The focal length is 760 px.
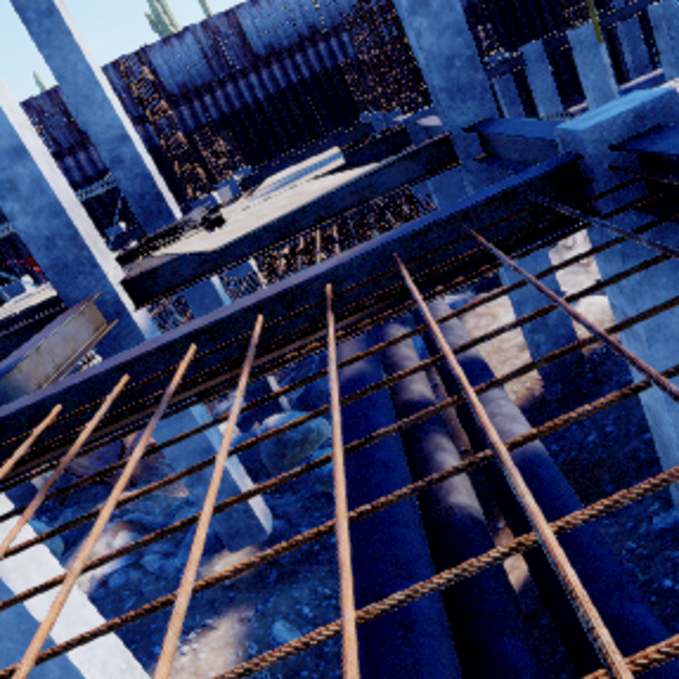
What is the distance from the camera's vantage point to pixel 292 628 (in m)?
9.45

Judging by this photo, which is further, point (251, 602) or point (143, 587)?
point (143, 587)

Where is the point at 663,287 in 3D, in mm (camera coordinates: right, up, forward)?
(2078, 328, 4641)

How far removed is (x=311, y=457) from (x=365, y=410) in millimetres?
4986

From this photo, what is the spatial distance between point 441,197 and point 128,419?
1039cm

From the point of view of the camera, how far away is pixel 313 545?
37.2 ft

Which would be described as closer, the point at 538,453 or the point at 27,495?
the point at 538,453

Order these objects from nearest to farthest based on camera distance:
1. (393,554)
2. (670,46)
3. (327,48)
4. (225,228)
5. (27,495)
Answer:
(393,554), (225,228), (670,46), (27,495), (327,48)

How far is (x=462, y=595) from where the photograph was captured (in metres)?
5.52

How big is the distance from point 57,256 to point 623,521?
7033mm

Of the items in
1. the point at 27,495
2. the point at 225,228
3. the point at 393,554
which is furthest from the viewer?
the point at 27,495

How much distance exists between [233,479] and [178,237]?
3.33 m

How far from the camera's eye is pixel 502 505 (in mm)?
6750

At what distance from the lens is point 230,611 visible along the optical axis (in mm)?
10185

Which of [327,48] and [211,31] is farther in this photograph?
[211,31]

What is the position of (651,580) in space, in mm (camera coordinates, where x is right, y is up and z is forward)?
(2537, -1965, 5653)

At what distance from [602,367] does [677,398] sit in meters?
8.50

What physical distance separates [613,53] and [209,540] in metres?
29.0

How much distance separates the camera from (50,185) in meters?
9.40

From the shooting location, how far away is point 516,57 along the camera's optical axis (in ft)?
77.2

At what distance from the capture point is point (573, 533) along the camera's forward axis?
18.3 ft

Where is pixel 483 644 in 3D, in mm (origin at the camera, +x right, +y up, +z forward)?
(992, -2109, 4912)

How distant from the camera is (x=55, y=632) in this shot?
528 cm
